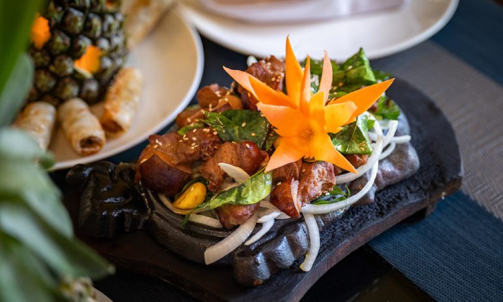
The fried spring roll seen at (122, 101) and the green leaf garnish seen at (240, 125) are 16.8 cm apart.
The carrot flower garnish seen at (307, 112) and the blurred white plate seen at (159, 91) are 24.9 cm apart.
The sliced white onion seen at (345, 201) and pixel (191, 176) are 10.7 cm apart.
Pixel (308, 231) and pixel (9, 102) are 22.2 cm apart.
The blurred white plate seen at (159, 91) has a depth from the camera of 71.8 cm.
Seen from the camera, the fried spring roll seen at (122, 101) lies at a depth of 67.4 cm.
